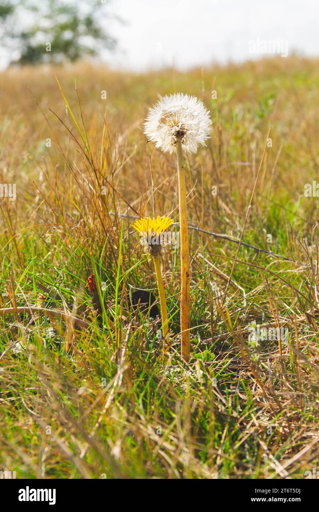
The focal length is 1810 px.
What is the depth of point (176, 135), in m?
1.122
